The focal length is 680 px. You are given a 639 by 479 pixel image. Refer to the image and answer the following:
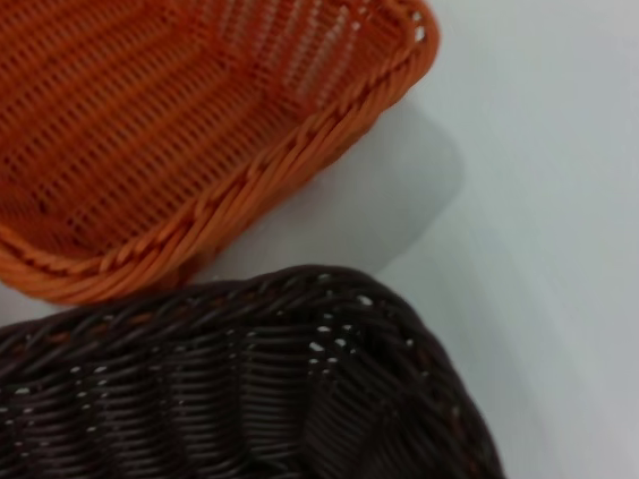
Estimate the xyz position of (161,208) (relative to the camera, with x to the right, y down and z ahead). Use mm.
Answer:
(-74, -14, 321)

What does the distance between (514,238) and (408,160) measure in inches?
2.69

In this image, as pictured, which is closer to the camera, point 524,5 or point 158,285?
point 158,285

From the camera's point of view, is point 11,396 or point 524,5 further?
point 524,5

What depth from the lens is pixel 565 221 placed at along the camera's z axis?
352 mm

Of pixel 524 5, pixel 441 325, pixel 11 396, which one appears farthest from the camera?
pixel 524 5

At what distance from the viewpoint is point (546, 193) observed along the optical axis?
35.9 centimetres

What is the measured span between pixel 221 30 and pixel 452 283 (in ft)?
0.59

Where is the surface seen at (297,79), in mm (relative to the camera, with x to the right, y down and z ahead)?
(-11, -81, 349)

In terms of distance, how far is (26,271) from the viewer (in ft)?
0.71

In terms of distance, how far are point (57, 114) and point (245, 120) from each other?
91mm

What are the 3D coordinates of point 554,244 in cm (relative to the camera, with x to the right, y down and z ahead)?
(11.8, 0.2, 34.4)

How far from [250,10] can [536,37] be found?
18.0 cm

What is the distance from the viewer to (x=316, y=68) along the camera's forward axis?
1.108 feet

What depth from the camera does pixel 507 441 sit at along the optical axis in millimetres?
292

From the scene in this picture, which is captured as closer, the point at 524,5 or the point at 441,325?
the point at 441,325

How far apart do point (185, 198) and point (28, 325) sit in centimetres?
13.1

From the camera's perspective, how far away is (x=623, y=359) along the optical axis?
31.6 cm

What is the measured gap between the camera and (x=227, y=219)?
230 millimetres

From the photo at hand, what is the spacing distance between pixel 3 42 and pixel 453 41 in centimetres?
24.8

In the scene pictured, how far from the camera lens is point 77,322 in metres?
0.21

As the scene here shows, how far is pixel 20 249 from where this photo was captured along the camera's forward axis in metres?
0.22

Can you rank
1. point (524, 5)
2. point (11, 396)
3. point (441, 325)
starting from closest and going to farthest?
1. point (11, 396)
2. point (441, 325)
3. point (524, 5)
